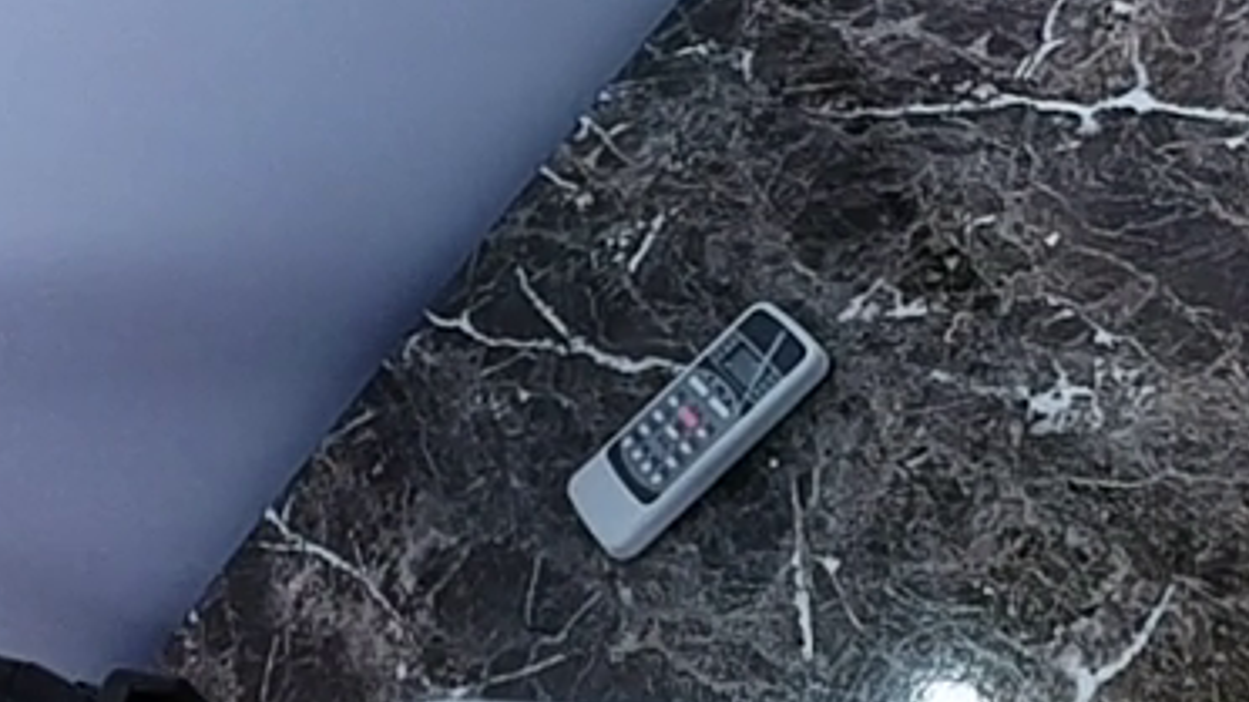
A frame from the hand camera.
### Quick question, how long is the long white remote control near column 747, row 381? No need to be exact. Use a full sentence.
The span of the long white remote control near column 747, row 381 along its longest direction is 0.13 m.

